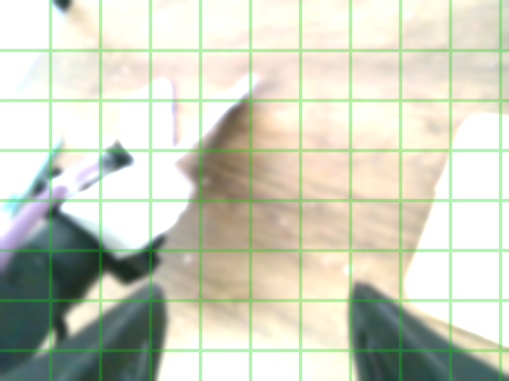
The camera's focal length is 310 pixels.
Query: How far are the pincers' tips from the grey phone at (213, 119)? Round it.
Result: 23cm.
